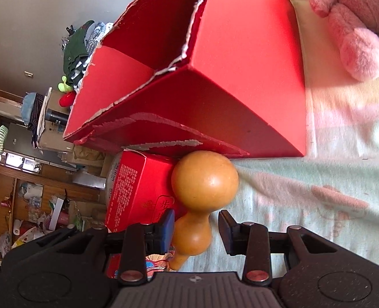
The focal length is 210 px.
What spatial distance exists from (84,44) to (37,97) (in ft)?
2.269

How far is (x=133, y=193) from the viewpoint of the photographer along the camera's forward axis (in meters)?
0.166

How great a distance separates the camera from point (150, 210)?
0.175 m

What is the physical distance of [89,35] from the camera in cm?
61.5

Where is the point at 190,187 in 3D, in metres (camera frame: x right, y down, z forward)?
(0.001, 0.021, 0.135)

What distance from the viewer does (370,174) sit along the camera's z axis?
0.336 feet

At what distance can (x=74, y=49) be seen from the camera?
616 mm

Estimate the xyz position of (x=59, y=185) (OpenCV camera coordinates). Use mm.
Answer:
(-1511, 351, 2150)

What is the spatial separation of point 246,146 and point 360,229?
0.101m

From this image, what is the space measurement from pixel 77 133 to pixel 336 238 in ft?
0.820

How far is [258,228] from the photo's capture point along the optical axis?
3.41 inches

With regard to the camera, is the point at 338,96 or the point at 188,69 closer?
the point at 188,69

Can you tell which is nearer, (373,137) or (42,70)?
(373,137)

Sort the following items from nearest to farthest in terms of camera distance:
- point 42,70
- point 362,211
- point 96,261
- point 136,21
point 96,261 → point 362,211 → point 136,21 → point 42,70

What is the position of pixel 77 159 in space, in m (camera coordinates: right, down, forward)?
(-0.663, 0.027, 1.151)

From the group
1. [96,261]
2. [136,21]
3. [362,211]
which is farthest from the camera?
[136,21]

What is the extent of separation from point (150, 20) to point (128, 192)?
0.230m

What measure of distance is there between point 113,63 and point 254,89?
0.992 feet

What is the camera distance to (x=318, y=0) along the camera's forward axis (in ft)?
0.383

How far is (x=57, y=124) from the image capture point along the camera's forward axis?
1.052 metres

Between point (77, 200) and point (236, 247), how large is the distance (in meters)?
2.292

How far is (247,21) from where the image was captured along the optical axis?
9.9 cm

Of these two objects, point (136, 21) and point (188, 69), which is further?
point (136, 21)
